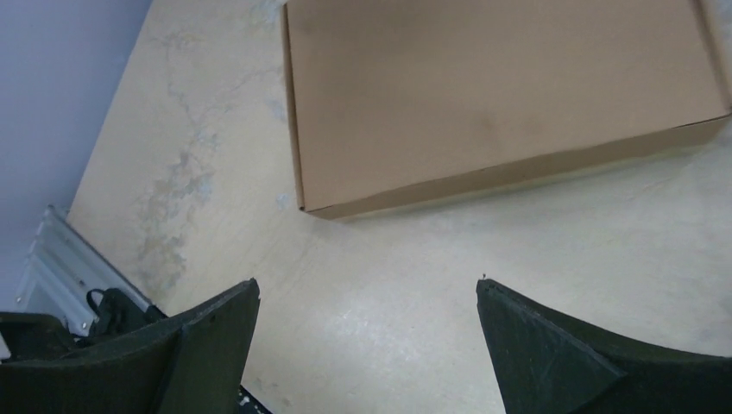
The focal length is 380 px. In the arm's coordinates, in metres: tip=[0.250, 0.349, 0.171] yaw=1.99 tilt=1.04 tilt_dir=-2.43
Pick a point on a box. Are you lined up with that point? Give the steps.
Box: at (458, 97)
Where the gripper would land if lowered straight down: (461, 275)
Offset right in the picture ≈ 0.019 m
Offset up in the picture ≈ 0.115 m
Picture right, in the arm's axes = (cos(yaw), sin(yaw)) = (cos(1.99), sin(1.99)) = (-0.407, 0.913)
Picture up, in the arm's axes = (-sin(yaw), cos(yaw)) = (-0.913, -0.407)
Move = offset right · picture right + offset up · picture up = 0.019 · (-0.407, 0.913) + 0.115 · (-0.913, -0.407) = (-0.113, -0.029) m
Goal = tip + move = (0.250, 0.349) + (-0.113, -0.029) = (0.137, 0.320) m
Length of the move = √((-0.113)² + (-0.029)²) = 0.117 m
Lined up (within 0.02 m)? 0.117 ≥ 0.02, so no
